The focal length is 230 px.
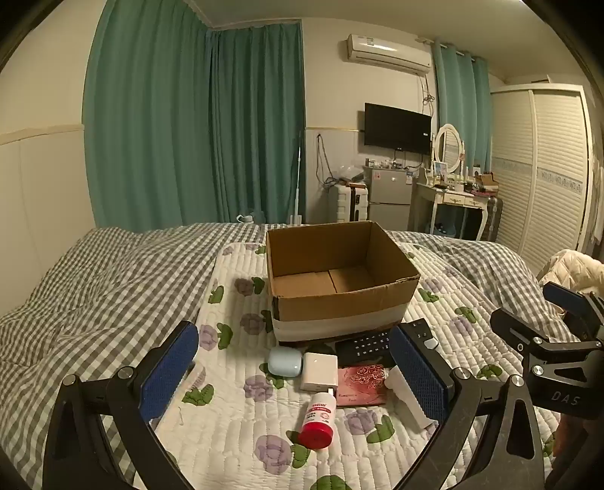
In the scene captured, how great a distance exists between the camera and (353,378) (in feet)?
0.947

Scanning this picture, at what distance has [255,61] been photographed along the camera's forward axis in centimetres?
167.4

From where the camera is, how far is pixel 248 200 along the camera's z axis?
7.489 feet

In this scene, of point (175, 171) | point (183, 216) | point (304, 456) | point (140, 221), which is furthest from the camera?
point (183, 216)

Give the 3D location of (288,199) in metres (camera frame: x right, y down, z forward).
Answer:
(-0.050, -0.583, 2.267)

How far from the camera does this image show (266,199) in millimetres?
2250

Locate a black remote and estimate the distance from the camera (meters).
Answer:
[364, 345], 0.319 meters

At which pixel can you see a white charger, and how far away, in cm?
(320, 371), 28.7 cm

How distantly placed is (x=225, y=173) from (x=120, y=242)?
1701 mm

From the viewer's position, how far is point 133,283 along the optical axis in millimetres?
321

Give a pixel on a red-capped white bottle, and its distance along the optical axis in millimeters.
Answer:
[319,420], 202 millimeters

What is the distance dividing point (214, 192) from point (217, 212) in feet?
0.692

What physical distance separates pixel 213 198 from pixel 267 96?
1157 mm

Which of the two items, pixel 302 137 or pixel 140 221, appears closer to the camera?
pixel 140 221

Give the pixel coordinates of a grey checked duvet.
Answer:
[94, 287]

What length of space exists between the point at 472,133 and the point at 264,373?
2.825 metres

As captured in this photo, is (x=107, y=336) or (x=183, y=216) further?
(x=183, y=216)

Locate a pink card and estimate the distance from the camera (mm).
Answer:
(362,383), 279 mm

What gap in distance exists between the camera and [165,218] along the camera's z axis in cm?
128.5

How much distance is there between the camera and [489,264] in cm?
37.7

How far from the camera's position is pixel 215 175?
2.108 m

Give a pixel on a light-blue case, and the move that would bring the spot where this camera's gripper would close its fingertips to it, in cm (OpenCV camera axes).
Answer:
[285,361], offset (-1.0, 11.0, 17.3)

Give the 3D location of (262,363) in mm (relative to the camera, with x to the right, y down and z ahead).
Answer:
(-44, 154, 312)
